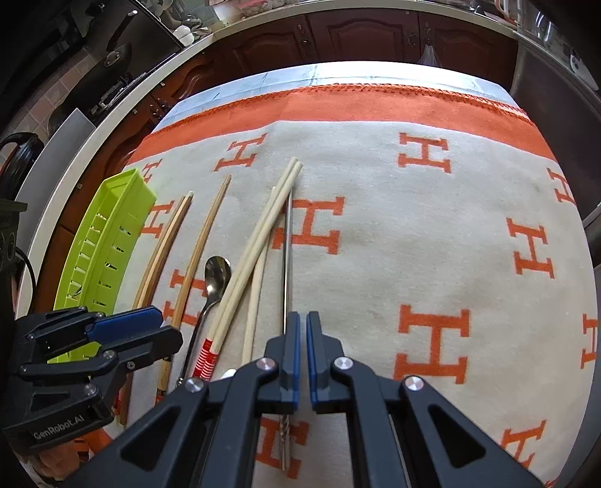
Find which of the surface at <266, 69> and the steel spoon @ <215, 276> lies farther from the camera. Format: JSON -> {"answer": "surface at <266, 69>"}
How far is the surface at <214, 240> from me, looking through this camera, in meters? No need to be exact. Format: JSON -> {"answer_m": 0.17}
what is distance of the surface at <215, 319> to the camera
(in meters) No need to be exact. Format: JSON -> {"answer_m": 0.14}
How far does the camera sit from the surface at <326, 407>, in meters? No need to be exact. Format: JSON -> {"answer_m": 0.07}
